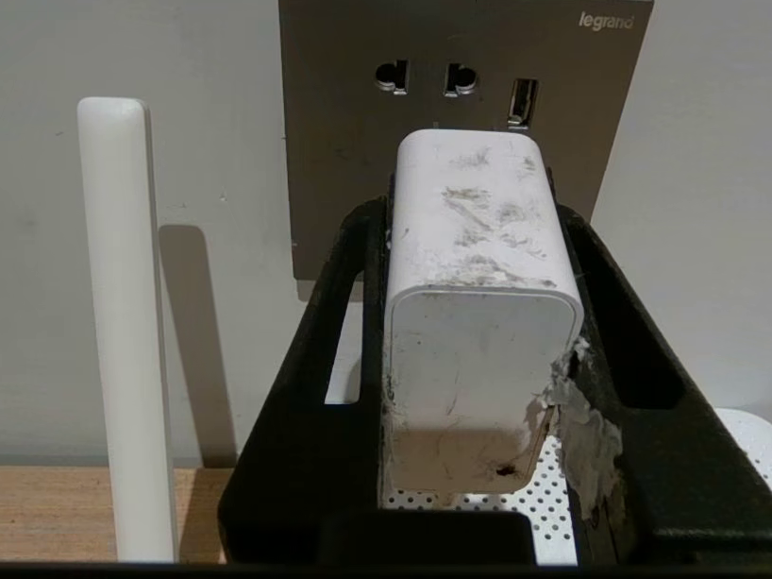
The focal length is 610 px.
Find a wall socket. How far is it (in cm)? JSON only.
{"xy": [420, 51], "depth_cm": 14.3}
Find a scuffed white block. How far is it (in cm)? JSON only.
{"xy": [482, 306], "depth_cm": 9.3}
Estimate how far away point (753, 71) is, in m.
0.16
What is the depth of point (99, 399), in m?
0.21
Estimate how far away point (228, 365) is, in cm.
20.8
